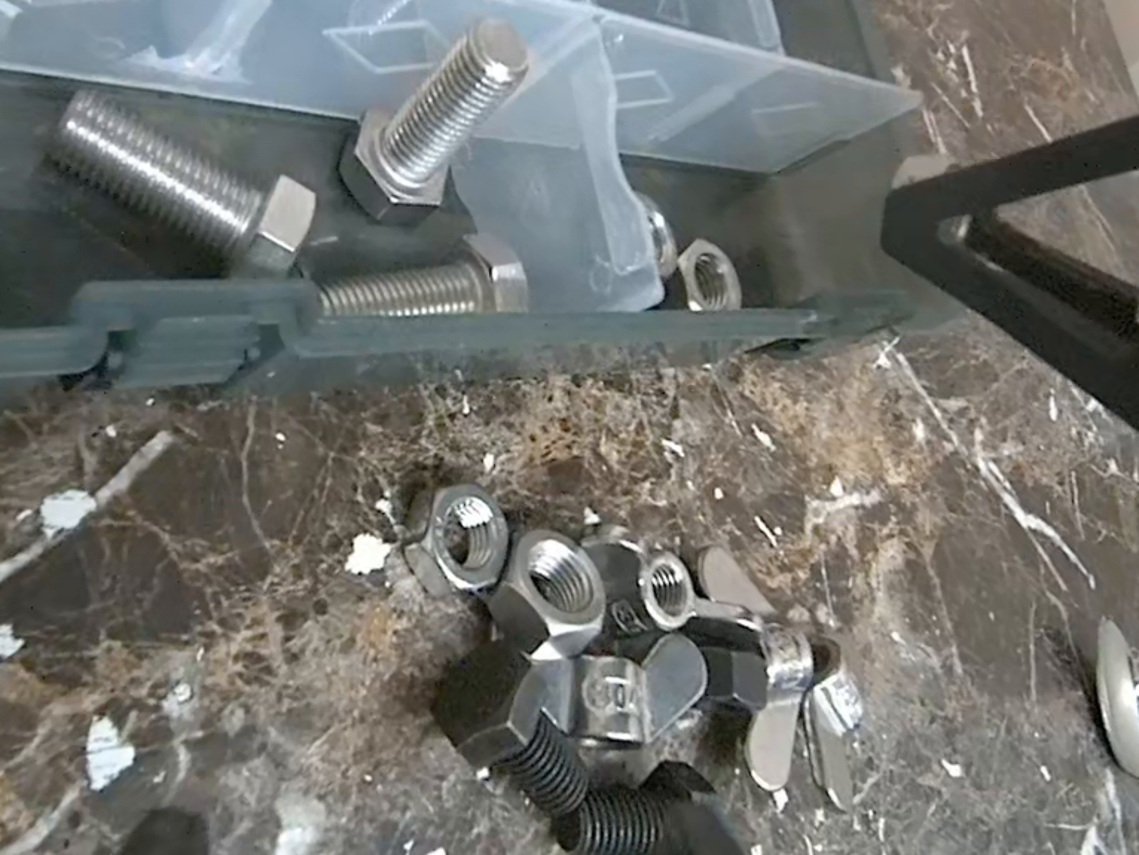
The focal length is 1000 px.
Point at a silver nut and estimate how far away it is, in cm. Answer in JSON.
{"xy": [549, 595], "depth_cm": 23.2}
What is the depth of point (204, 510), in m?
0.195
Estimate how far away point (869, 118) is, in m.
0.310
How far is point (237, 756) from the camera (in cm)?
18.5
